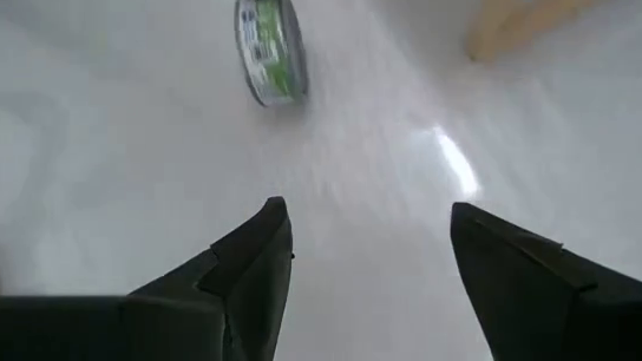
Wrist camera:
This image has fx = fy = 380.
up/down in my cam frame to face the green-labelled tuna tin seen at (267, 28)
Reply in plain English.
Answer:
For the fingers to point right at the green-labelled tuna tin seen at (267, 28), the wrist-cam view says move up.
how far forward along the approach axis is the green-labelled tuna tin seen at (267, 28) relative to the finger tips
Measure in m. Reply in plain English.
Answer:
The forward offset of the green-labelled tuna tin seen at (267, 28) from the gripper's fingertips along the tool axis is 0.171 m.
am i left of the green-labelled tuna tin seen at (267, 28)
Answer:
nope
